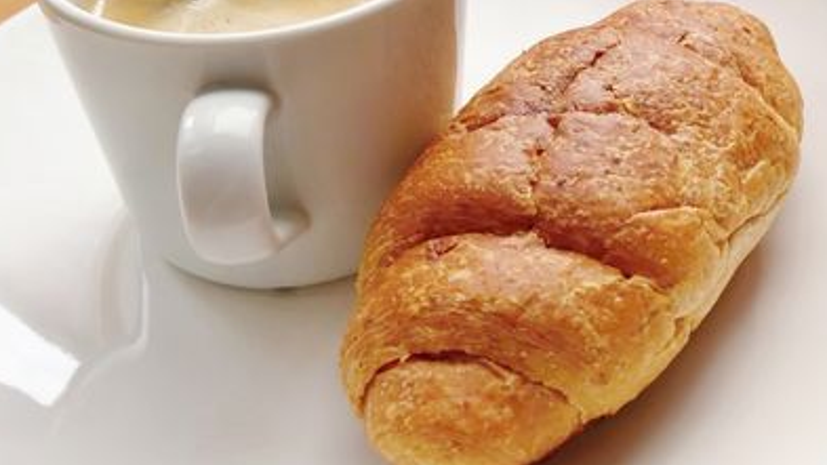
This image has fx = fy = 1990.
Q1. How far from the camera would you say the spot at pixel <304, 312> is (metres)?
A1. 0.393

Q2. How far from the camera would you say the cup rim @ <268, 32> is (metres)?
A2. 0.360

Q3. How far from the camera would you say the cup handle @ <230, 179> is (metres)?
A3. 0.351

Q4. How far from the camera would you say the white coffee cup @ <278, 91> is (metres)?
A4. 0.367

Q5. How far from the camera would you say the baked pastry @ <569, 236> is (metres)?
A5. 0.354

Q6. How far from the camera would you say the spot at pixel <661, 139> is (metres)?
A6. 0.368

